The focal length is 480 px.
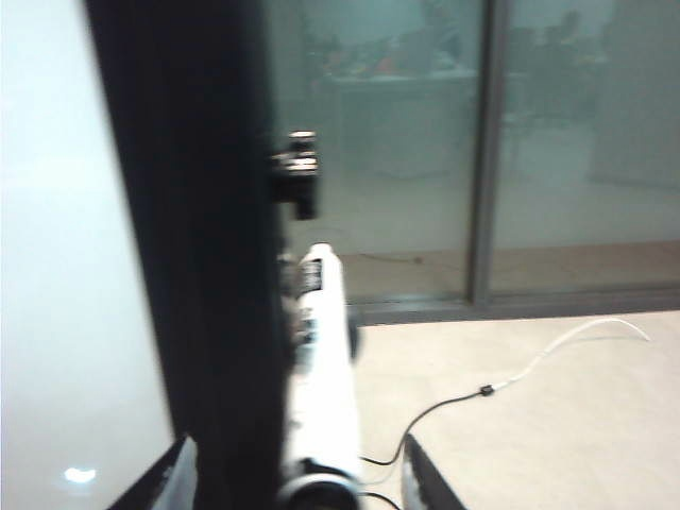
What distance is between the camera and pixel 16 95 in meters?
0.106

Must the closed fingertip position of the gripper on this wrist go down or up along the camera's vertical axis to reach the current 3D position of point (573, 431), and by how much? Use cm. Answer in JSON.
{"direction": "down", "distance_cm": 43.5}

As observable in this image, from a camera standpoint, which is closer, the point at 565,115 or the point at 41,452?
the point at 41,452

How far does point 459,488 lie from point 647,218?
1041 mm

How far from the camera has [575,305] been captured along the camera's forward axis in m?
1.717

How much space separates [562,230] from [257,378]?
1593 mm

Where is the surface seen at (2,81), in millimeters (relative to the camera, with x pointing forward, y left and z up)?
(105, 75, 38)

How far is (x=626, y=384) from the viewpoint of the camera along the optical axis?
1465 mm

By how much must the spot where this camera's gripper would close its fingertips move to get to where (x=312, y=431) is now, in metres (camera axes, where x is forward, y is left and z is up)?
(0.000, -0.002, 0.002)

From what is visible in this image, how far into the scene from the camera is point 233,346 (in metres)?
0.114

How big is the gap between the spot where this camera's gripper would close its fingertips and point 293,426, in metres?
0.004

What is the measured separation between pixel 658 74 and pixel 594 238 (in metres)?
0.502

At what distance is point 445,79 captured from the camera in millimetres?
1308

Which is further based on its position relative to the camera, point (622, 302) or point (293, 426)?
point (622, 302)

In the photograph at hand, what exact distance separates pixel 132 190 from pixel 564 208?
5.176ft

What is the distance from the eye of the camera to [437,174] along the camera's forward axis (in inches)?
56.24

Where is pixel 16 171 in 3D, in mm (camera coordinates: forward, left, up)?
(113, 77, 19)

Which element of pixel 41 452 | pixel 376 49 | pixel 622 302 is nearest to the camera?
pixel 41 452

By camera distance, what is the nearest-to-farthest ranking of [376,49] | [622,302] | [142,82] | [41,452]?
1. [142,82]
2. [41,452]
3. [376,49]
4. [622,302]

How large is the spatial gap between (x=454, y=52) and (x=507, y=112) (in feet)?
0.747

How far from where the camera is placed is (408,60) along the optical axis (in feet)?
4.206

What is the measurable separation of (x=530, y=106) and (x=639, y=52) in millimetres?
315

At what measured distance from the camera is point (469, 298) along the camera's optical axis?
163.7 cm

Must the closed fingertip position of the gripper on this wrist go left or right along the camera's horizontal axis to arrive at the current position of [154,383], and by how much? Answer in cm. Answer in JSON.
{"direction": "left", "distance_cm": 4.5}

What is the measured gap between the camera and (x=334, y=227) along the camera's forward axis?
1.510 m

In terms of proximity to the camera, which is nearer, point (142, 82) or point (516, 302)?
point (142, 82)

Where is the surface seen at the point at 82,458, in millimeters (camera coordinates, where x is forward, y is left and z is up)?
(146, 80, -62)
